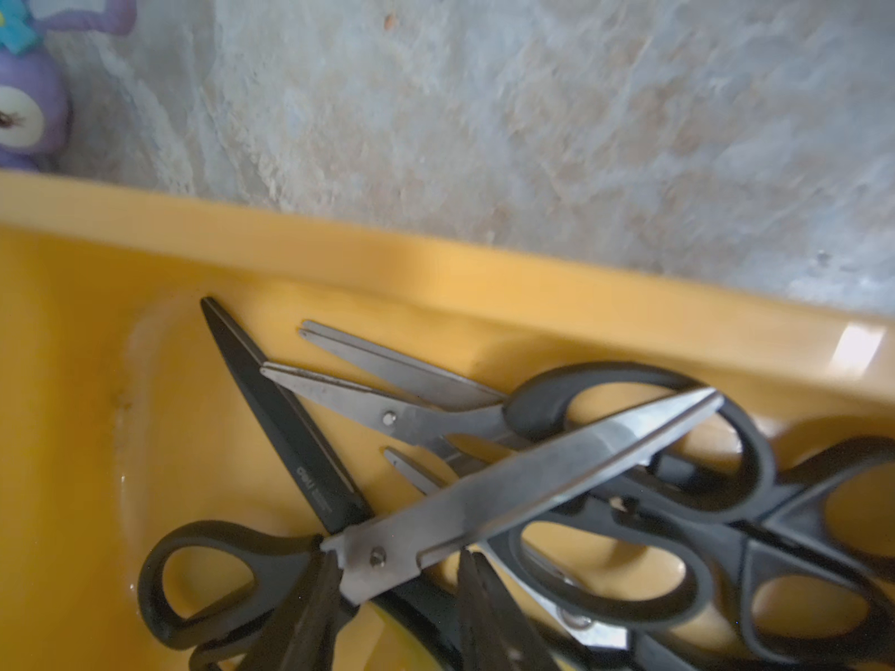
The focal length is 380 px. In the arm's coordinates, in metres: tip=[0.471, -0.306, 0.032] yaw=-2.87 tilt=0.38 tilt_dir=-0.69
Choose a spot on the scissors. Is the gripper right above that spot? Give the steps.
Scissors: pixel (740, 555)
Where the gripper would land: (402, 560)
Error right in the image ≈ 0.075 m
Error up in the image ≈ 0.009 m
Image right, in the arm's axes = (cos(yaw), sin(yaw)) = (cos(-2.87), sin(-2.87)) = (-0.963, -0.268)
Image up, in the arm's axes = (-sin(yaw), cos(yaw)) = (0.268, -0.963)
Move = error right × image right + error up × image up = 0.075 × (-0.963, -0.268) + 0.009 × (0.268, -0.963) = (-0.070, -0.029) m
New position = tip + move = (0.471, -0.306) + (-0.070, -0.029) = (0.401, -0.335) m
Distance to move = √((-0.070)² + (-0.029)²) = 0.076 m
Lined up (within 0.02 m)? 0.076 ≥ 0.02, so no
